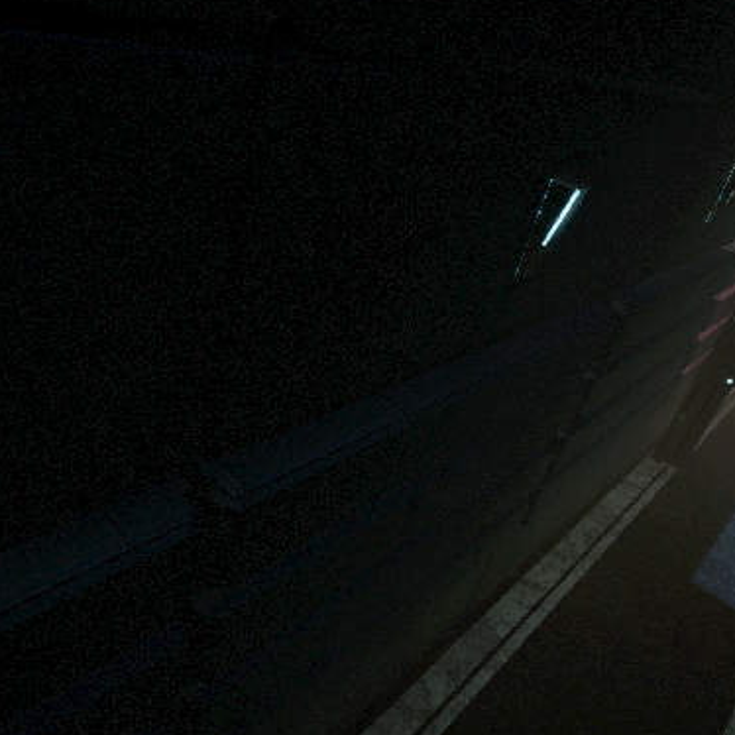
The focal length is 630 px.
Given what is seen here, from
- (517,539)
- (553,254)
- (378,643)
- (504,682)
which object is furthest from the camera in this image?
(517,539)

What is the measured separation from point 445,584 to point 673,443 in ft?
35.9

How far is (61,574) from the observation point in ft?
9.18

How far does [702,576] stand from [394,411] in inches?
452

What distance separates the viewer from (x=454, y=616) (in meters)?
10.2

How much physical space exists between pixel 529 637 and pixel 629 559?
139 inches

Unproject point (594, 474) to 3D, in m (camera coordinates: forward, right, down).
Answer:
(13.30, 4.52, 2.15)

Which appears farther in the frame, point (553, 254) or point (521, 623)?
point (521, 623)

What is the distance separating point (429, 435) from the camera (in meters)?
5.09

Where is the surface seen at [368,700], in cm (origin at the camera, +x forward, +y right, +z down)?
(875, -3, 453)

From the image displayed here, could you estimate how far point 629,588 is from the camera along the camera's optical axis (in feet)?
41.1

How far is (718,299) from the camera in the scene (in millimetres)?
12775

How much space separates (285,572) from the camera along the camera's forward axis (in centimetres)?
442

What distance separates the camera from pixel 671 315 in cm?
989

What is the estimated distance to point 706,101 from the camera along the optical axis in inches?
250

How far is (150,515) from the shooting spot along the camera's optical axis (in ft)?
10.6

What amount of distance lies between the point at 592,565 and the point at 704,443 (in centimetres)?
748

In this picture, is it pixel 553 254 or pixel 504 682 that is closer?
pixel 553 254

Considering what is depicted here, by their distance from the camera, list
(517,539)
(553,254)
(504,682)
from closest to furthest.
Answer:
(553,254)
(504,682)
(517,539)

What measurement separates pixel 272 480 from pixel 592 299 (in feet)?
16.1

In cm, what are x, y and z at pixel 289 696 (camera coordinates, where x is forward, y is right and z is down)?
(567, -72, 294)

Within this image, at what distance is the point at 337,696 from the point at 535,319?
4959 mm

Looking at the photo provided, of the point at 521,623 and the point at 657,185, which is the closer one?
the point at 657,185
